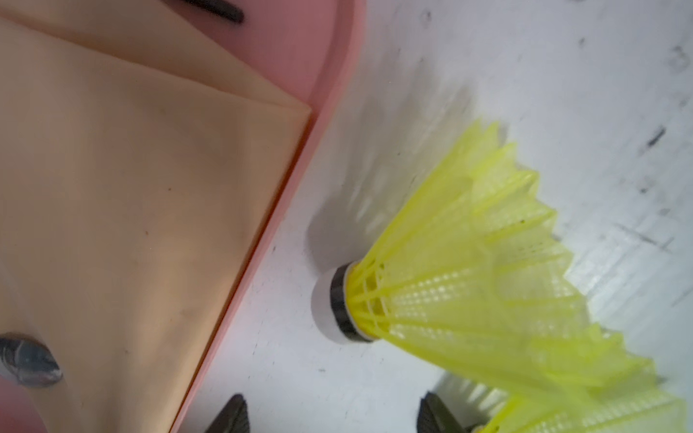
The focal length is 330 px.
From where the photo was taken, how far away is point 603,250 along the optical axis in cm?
10.5

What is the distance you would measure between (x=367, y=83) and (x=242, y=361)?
5.32 inches

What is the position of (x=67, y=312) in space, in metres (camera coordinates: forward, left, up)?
(0.167, 0.153, -0.049)

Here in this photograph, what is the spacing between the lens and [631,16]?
0.087 m

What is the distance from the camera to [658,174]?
0.096m

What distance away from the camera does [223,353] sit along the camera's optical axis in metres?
0.163

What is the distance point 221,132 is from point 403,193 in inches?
2.61

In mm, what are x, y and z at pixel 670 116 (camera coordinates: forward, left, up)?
(91, -85, 24)

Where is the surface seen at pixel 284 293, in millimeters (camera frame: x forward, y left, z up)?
(141, 28, -32)

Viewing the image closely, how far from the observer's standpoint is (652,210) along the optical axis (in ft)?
0.325

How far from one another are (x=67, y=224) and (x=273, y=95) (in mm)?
121

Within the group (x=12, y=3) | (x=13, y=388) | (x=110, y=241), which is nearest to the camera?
(x=12, y=3)

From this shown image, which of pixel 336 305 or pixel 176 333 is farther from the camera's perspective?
pixel 176 333

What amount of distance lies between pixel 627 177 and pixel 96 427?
0.278 meters

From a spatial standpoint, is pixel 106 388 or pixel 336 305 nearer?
pixel 336 305

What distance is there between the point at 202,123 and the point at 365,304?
0.263 ft

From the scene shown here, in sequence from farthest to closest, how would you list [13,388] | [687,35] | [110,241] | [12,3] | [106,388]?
1. [13,388]
2. [106,388]
3. [110,241]
4. [12,3]
5. [687,35]

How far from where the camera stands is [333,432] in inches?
6.31

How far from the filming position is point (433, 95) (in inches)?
4.03

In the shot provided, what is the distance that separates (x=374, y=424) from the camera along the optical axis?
152mm

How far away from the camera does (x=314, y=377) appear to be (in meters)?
0.152

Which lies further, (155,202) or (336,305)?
(155,202)

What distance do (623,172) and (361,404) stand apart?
12.8 centimetres
